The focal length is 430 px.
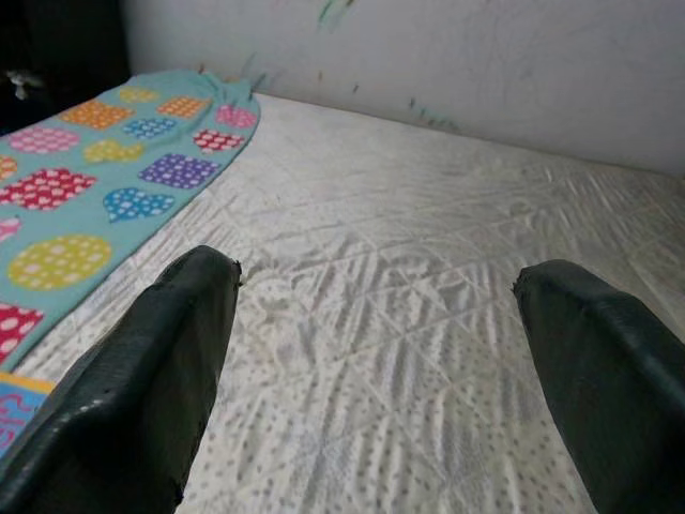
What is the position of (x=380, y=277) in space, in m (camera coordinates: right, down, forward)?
(0.061, 0.042, 0.705)

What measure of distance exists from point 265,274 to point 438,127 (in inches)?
35.05

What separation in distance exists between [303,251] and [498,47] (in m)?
0.875

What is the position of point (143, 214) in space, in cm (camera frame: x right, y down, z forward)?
(-34.2, -6.4, 75.6)

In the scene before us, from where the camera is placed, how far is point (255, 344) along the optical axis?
22.04 inches

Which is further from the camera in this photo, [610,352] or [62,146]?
[62,146]

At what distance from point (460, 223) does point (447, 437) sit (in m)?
0.490

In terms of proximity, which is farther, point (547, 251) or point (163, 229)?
point (547, 251)

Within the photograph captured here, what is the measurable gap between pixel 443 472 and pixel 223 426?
0.235 metres

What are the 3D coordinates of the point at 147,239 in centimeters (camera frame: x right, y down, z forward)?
(-31.4, -2.0, 70.6)

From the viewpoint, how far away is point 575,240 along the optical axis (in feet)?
2.950

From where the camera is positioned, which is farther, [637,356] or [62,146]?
[62,146]

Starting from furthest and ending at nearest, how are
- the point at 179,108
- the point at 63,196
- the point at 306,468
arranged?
the point at 179,108 > the point at 63,196 > the point at 306,468

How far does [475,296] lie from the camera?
70.1 cm

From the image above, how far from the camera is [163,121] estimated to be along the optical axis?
1064 mm

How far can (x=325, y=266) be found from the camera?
0.709m

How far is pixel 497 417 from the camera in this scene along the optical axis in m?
0.518

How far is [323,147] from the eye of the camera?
1101 millimetres

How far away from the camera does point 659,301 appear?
2.541ft

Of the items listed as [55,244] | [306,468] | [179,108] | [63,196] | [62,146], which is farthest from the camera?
[179,108]

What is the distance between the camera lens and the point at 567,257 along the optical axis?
842 mm

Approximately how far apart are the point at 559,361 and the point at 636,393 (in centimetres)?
2.2
